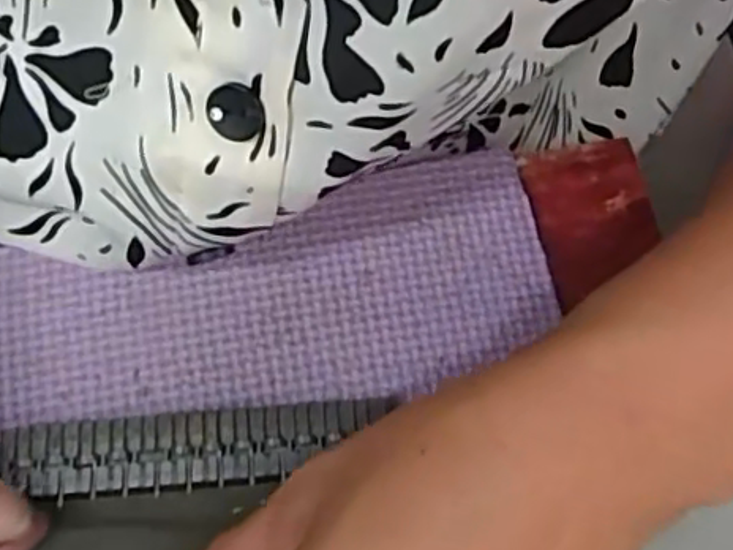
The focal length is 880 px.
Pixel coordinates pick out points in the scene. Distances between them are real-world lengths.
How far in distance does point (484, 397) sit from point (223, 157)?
0.074 metres

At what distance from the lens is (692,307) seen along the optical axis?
0.172 m

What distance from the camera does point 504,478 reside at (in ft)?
0.550

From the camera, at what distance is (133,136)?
7.41 inches

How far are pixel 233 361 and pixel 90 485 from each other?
4.9 cm

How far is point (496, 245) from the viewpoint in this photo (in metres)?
0.263

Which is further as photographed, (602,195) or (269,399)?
(602,195)

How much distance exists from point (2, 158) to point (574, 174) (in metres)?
0.171

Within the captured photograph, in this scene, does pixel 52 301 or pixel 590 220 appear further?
pixel 590 220

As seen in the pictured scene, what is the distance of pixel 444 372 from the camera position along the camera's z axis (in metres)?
0.249

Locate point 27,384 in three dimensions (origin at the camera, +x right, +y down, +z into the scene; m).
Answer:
(-0.092, 0.030, 0.242)

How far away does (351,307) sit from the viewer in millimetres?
254

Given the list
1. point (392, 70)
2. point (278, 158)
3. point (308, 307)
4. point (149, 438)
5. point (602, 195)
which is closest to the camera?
point (392, 70)

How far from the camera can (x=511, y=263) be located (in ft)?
0.857

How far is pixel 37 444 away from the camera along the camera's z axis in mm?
227

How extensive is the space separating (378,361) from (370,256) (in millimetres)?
31

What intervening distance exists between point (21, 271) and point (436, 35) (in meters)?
0.153

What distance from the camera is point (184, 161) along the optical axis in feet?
0.619

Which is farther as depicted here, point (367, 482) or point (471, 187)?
point (471, 187)

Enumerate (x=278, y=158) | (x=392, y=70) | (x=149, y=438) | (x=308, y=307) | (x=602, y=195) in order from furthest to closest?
(x=602, y=195), (x=308, y=307), (x=149, y=438), (x=278, y=158), (x=392, y=70)

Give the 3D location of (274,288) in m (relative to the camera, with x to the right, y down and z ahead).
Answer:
(-0.027, 0.004, 0.255)

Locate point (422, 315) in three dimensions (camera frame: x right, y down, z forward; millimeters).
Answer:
(16, 12, 255)

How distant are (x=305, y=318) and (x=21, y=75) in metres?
0.101
